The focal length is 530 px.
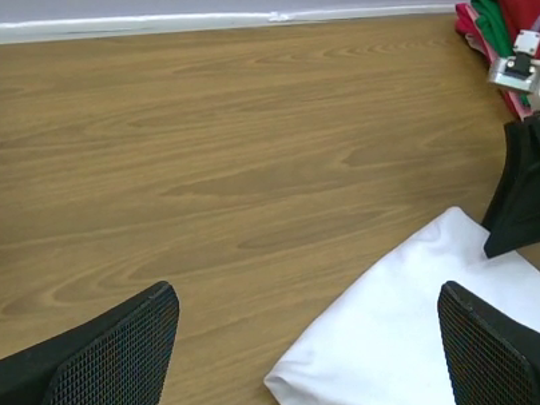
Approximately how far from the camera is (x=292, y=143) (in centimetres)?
56.1

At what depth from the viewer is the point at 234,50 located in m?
0.64

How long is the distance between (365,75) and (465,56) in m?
0.17

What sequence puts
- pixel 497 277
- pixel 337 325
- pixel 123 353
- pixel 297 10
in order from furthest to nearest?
pixel 297 10 → pixel 497 277 → pixel 337 325 → pixel 123 353

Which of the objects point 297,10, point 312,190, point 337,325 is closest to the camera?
point 337,325

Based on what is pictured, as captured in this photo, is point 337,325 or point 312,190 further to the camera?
point 312,190

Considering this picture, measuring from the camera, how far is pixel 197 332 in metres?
0.42

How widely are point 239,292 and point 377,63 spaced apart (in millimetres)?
376

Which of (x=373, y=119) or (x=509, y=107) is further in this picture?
(x=509, y=107)

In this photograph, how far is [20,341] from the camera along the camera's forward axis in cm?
39.8

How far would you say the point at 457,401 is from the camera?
0.407 ft

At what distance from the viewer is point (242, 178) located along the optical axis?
20.52 inches

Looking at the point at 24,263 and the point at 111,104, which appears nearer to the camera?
the point at 24,263

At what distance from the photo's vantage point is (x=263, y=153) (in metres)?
0.55

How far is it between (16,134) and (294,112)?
276 mm

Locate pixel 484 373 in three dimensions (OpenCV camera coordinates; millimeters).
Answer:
(45, 36, 103)

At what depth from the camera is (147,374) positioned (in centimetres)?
12.9

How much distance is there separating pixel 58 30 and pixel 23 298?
334 millimetres

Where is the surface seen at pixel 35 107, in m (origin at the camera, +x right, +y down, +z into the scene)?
(-0.227, -0.092, 0.540)

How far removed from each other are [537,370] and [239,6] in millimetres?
675

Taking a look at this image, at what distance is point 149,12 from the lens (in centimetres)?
65.4

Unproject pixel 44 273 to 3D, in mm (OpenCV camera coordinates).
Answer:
(-178, 57, 433)

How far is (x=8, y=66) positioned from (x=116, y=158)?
0.541ft
